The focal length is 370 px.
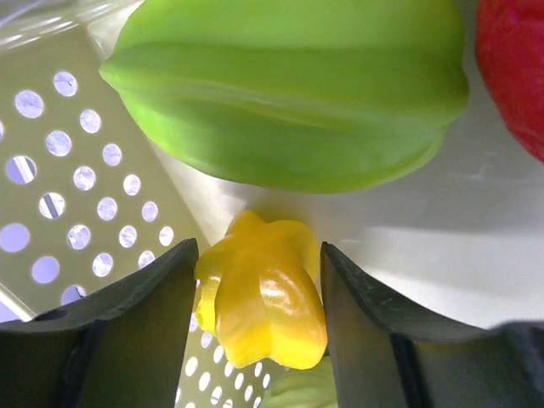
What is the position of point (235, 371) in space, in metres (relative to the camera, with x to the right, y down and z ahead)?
(-0.021, 0.098, 0.213)

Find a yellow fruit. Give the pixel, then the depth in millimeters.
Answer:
(260, 298), 126 millimeters

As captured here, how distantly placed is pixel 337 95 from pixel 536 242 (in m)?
0.110

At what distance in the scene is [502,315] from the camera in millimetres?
162

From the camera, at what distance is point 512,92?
6.8cm

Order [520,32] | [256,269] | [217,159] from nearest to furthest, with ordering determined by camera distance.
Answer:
[520,32] < [217,159] < [256,269]

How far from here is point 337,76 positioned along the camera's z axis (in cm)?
7.2

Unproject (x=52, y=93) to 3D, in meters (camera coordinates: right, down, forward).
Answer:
(-0.074, -0.037, 0.123)

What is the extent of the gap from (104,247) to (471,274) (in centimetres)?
14.9

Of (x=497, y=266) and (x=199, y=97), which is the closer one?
(x=199, y=97)

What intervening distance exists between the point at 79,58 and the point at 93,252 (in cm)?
7.0

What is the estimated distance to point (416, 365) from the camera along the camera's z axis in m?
0.050

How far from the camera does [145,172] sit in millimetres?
158

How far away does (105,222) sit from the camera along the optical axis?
14.1 centimetres

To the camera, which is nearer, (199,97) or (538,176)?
(199,97)

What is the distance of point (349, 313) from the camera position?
8.9 cm

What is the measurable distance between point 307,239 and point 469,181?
2.45 inches

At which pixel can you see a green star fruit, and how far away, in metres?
[290, 93], 0.073 metres

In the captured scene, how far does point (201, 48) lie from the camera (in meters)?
0.082
